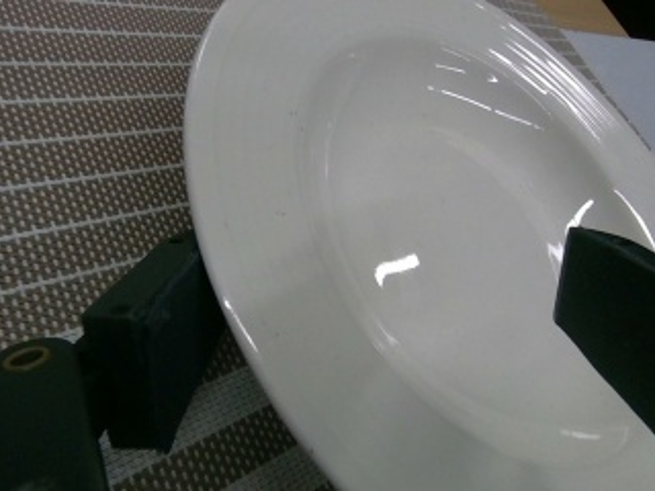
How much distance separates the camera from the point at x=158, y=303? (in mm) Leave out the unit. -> 67
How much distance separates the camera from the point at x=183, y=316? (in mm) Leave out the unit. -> 74
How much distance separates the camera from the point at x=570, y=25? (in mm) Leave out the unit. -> 365
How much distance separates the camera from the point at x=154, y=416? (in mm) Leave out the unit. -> 66
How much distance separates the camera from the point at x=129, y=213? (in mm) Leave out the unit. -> 117
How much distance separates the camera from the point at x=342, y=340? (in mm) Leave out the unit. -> 95
